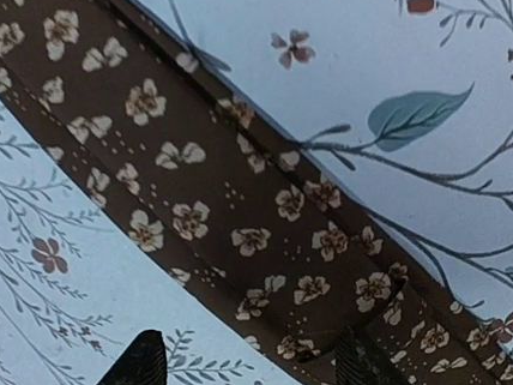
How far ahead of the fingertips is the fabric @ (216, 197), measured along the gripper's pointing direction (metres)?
0.029
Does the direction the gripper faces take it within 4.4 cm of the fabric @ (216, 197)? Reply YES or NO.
YES
